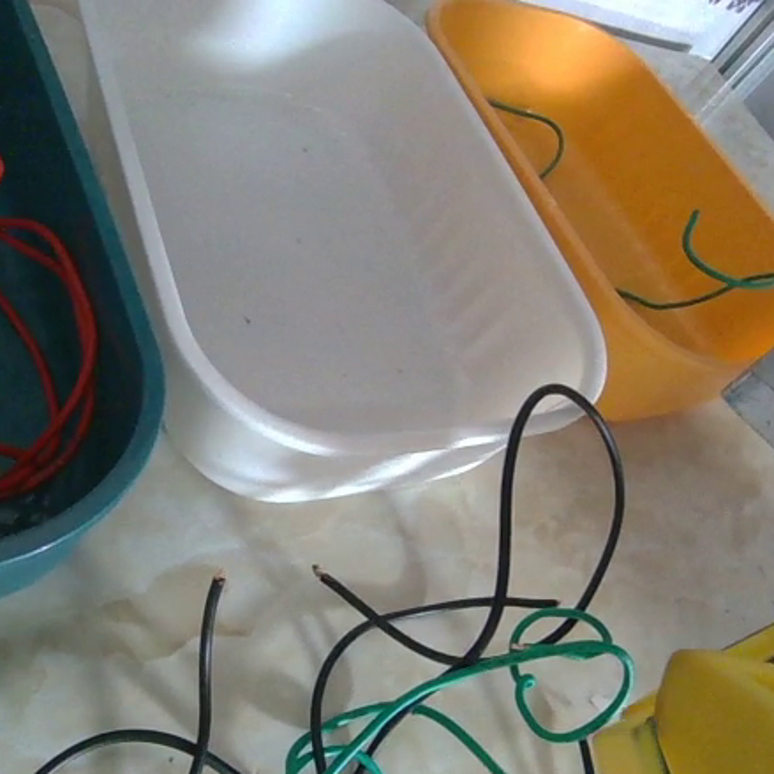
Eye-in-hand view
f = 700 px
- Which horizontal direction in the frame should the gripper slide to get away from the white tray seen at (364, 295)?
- Left
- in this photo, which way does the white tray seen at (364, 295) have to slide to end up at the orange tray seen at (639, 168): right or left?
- Right
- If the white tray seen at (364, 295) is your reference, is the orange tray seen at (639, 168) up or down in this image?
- Up
